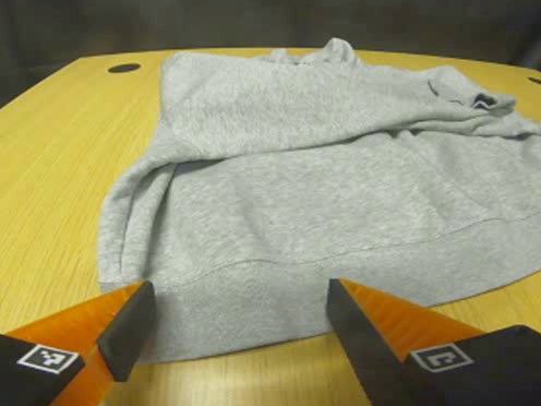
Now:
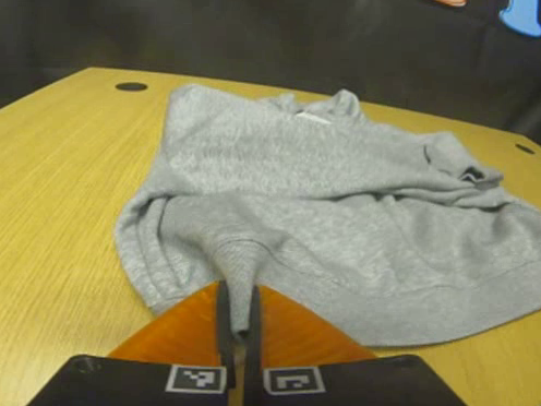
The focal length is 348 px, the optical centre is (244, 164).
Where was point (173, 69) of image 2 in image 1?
[165, 46]
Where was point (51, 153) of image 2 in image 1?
[50, 144]
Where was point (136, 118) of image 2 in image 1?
[132, 95]
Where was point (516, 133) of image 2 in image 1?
[525, 67]
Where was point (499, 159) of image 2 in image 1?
[512, 91]
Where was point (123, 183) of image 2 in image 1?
[125, 159]
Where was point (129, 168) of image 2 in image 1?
[129, 145]
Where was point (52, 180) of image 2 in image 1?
[54, 169]
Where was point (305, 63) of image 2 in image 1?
[293, 22]
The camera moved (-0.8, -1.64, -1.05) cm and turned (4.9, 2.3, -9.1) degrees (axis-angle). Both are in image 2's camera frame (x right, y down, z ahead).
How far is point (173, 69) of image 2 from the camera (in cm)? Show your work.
In image 1: (165, 46)
Lens distortion: too large to triangulate
Estimated depth ≈ 74.3 cm
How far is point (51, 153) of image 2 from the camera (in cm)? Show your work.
In image 1: (50, 144)
Lens distortion: too large to triangulate
Estimated depth ≈ 34.4 cm
